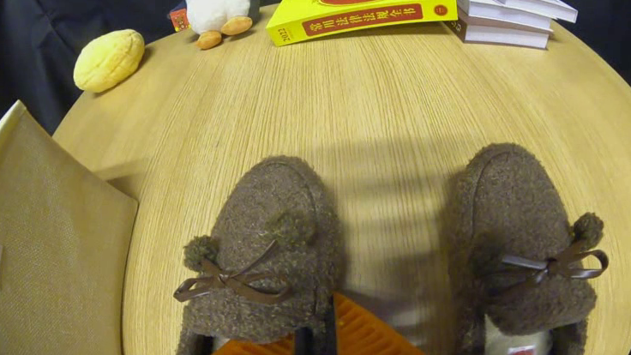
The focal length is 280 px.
Input: What's the extra depth of pixel (407, 159) beyond pixel (376, 291)?
Output: approx. 53 mm
Input: Please report the distance between the lens and the desk near (392, 111).
Output: approx. 255 mm
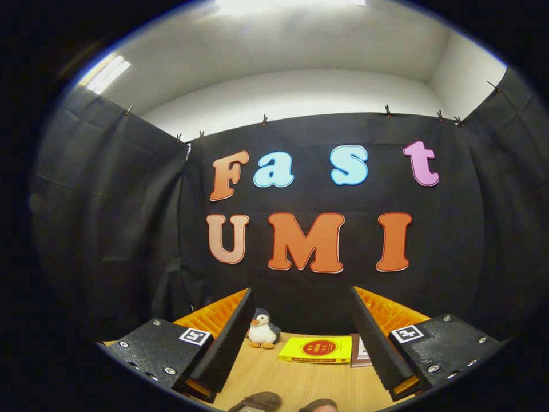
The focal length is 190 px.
Input: What's the extra depth of pixel (213, 106) beyond pixel (402, 245)?
Output: approx. 1041 mm
Input: Please report the distance between the lens and the small plush penguin near (263, 330).
Output: approx. 606 mm
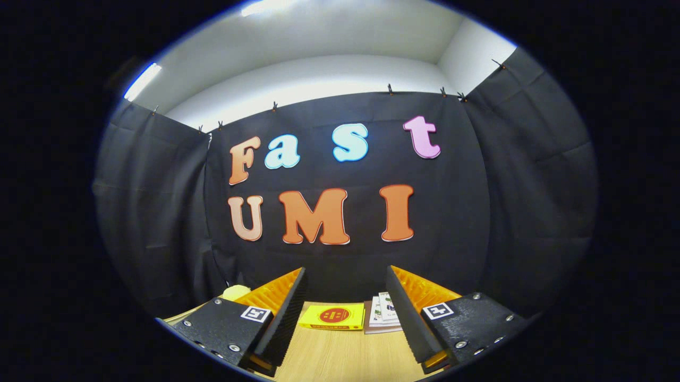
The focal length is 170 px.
Input: What's the extra depth of pixel (348, 69) beyond the yellow booklet near (332, 316)?
Output: approx. 590 mm
Input: Please report the distance between the lens and pixel (274, 252).
Output: approx. 915 mm
